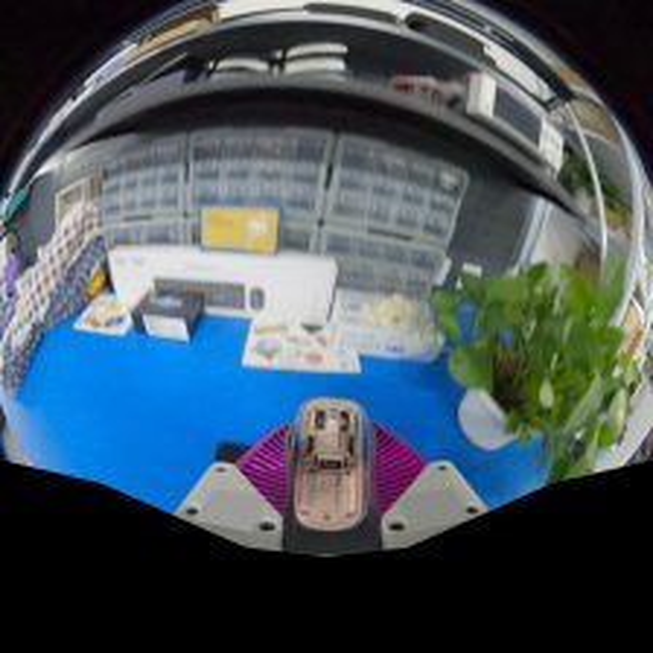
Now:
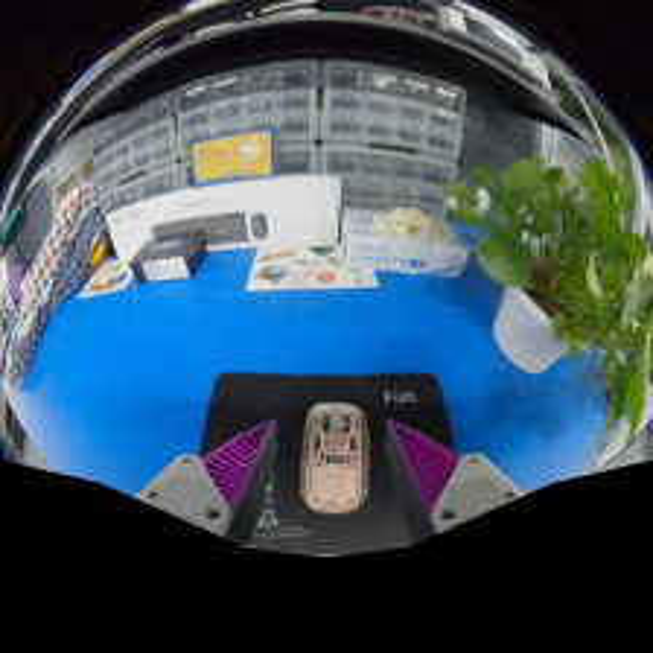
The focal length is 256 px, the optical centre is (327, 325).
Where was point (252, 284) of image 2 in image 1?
[247, 357]
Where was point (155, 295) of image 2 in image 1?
[154, 347]
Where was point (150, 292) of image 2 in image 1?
[148, 343]
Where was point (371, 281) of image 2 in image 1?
[354, 365]
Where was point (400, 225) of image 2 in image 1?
[386, 316]
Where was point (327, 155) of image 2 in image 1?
[327, 237]
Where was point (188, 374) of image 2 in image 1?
[191, 439]
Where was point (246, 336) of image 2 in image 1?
[243, 410]
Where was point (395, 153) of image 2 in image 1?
[390, 239]
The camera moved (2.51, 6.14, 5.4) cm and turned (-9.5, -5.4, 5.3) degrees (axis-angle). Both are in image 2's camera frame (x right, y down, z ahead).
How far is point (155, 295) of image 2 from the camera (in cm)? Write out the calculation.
Same point in image 1: (154, 347)
Lens distortion: too large to triangulate
Estimated depth ~ 38.3 cm
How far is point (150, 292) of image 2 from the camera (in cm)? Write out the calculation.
Same point in image 1: (148, 343)
Lens distortion: too large to triangulate
Estimated depth ~ 39.0 cm
